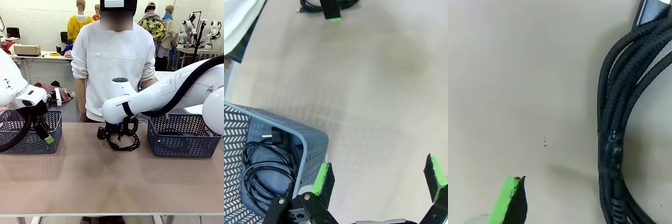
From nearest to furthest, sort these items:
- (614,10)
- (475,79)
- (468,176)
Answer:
(614,10) → (475,79) → (468,176)

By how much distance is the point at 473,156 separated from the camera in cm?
18.1

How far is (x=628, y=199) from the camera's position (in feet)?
0.541

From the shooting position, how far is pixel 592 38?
0.149 meters

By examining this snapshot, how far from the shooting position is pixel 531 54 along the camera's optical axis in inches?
6.16

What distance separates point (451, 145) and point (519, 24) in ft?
0.270

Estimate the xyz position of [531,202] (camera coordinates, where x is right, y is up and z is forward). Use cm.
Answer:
(-1.8, -5.4, 18.5)

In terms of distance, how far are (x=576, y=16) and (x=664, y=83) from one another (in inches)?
2.15

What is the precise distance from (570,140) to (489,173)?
0.179 ft

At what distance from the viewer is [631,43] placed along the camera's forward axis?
5.48 inches

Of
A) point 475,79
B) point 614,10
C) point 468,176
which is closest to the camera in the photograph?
point 614,10

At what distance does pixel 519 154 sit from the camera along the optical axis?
0.576ft

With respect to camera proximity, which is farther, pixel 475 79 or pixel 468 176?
pixel 468 176

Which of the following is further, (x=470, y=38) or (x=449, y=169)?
(x=449, y=169)

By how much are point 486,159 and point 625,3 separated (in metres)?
0.115

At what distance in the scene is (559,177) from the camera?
0.578ft

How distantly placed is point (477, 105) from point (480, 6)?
0.053 meters

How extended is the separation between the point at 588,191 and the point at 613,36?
8.7 cm

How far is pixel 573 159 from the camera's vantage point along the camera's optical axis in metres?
0.171

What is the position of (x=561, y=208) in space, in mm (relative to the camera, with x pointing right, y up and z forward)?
(0, -57, 183)

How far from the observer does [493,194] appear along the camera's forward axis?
0.615ft

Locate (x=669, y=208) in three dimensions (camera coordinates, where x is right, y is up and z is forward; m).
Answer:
(0.063, -0.058, 0.172)

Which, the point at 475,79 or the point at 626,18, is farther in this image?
the point at 475,79
